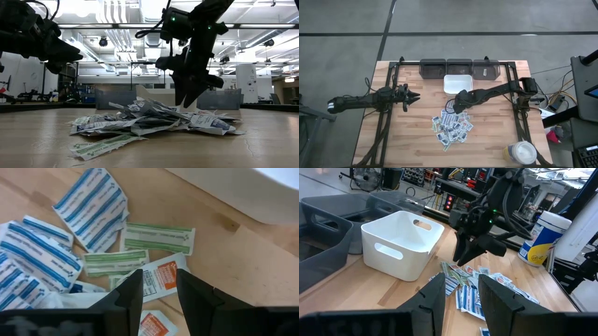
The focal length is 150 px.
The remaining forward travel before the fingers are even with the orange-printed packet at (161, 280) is 0.017 m.
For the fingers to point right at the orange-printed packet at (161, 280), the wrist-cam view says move down.
